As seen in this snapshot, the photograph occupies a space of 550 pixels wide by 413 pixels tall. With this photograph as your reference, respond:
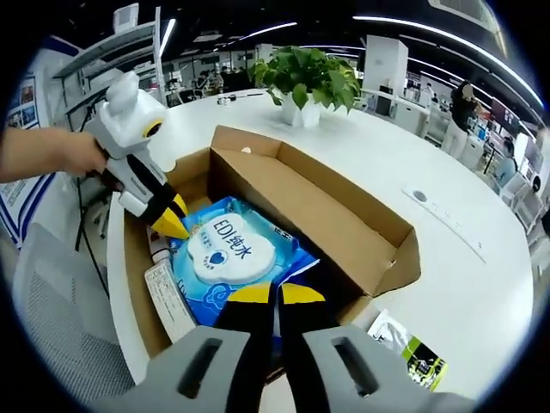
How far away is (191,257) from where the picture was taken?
0.558 feet

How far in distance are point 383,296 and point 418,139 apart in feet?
2.601

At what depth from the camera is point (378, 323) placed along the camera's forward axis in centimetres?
15.1

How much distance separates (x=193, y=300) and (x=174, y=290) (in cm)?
2.0

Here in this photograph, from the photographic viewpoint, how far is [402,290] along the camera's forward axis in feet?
0.581

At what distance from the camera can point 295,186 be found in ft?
0.837

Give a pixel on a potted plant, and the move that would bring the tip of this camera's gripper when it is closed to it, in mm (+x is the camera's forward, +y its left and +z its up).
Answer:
[306,82], offset (314, -78, 411)

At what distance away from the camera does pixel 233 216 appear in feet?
0.682

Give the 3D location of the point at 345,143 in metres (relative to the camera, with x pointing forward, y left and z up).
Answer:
(0.496, -0.207, 0.180)

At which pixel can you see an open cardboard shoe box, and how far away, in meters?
[361,224], 0.231 meters

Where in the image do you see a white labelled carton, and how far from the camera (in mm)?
(168, 305), 115 mm

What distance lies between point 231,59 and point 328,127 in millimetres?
6391

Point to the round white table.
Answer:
(463, 258)

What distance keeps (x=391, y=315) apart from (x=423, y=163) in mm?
513

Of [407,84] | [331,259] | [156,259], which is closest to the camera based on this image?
[331,259]

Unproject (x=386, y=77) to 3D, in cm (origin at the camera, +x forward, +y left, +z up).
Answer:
(334.9, -300.8, 344.6)

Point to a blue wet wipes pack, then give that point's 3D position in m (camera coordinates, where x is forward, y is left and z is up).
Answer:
[228, 250], at (0.165, 0.046, -0.045)

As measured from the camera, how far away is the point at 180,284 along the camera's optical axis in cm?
14.2

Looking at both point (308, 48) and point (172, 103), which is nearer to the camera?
point (308, 48)

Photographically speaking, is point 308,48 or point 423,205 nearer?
point 423,205

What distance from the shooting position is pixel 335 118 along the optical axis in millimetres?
698

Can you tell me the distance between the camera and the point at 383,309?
164 mm
